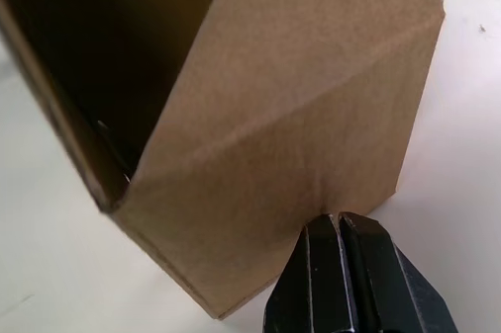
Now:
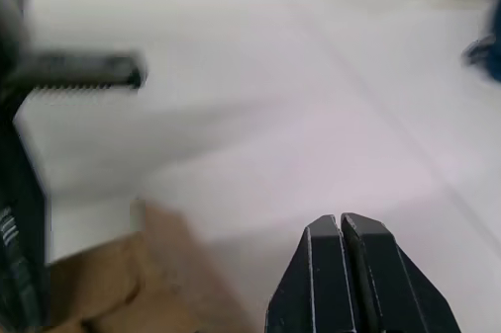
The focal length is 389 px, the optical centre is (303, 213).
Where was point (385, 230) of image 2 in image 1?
on the gripper
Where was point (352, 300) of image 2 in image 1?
on the gripper
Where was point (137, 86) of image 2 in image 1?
out of view
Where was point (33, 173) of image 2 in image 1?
out of view
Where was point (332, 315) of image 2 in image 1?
on the gripper
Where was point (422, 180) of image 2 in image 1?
out of view
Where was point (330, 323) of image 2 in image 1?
on the gripper
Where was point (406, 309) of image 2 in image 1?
on the gripper
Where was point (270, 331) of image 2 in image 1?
on the gripper
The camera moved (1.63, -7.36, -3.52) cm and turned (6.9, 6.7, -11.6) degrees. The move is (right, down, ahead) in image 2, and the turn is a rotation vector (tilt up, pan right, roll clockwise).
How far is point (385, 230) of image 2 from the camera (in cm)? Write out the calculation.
Same point in image 1: it moves with the camera, so can't triangulate
Estimated depth ~ 7.8 cm
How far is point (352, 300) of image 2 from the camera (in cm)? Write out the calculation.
Same point in image 1: it moves with the camera, so can't triangulate
Estimated depth ~ 6.5 cm
